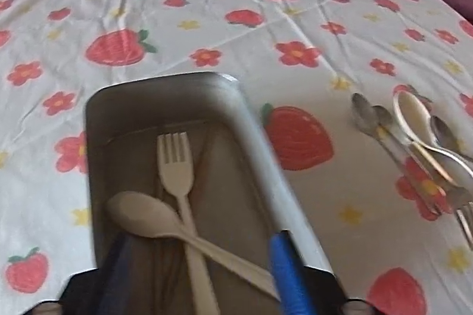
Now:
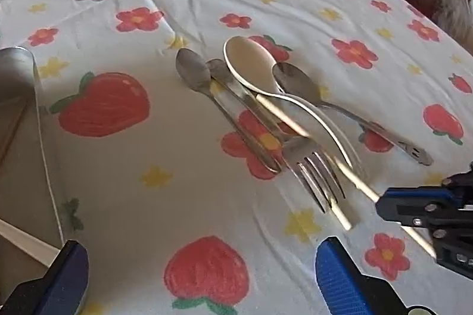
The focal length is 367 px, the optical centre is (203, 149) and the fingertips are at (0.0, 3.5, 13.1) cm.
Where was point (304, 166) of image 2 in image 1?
[461, 212]
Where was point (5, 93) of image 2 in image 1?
[188, 114]
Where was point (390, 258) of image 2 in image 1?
out of view
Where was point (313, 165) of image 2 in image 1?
[467, 212]
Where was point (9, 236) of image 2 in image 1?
[232, 265]
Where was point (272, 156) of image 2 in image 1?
[434, 200]
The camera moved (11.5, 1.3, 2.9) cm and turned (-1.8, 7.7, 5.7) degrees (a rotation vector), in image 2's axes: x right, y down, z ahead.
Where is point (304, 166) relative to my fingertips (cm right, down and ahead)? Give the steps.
Match in image 1: (461, 212)
Lens distortion: too large to triangulate
Estimated depth ≈ 24.7 cm
Right of the camera ≈ 7.0 cm
Down from the camera ≈ 1.2 cm
From the fingertips = (right, down, depth) - fingertips = (7.0, 1.2, 24.7) - (0.0, 3.5, 13.1) = (7.0, -2.3, 11.6) cm
If I closed now, would that point be between the fingertips? no
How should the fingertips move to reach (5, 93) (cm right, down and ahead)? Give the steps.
Match in image 1: (188, 114)
Lens distortion: too large to triangulate
Estimated depth ≈ 28.5 cm
Right of the camera ≈ -17.3 cm
Down from the camera ≈ -4.9 cm
From the fingertips = (right, down, depth) - fingertips = (-17.3, -4.9, 28.5) - (0.0, 3.5, 13.1) = (-17.3, -8.4, 15.4) cm
If I closed now, would that point be between the fingertips? no
